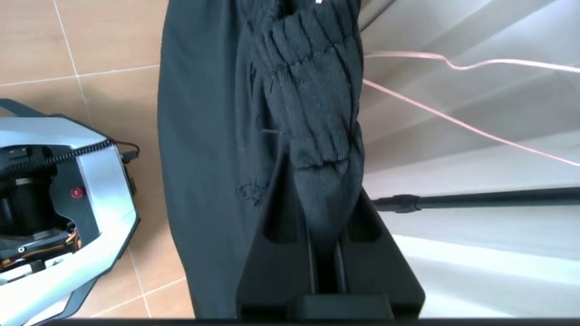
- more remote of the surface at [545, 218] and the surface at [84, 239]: The surface at [84, 239]
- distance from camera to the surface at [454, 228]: 75.9cm
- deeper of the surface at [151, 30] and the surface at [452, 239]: The surface at [151, 30]
